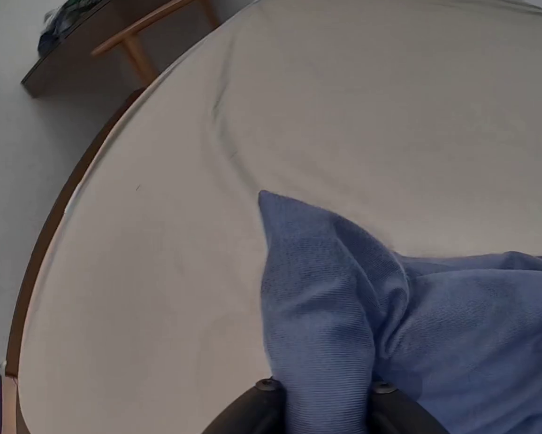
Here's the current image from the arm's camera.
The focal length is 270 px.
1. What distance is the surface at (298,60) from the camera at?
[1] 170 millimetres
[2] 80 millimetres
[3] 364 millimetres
3
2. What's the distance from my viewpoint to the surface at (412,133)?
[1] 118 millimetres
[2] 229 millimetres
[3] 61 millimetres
2
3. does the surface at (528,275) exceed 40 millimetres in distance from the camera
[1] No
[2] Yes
2
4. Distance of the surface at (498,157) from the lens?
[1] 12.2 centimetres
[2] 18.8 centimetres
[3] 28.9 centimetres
2
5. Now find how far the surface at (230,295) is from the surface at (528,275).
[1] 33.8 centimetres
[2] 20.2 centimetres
2
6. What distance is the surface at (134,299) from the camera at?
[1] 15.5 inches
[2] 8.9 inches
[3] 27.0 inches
2
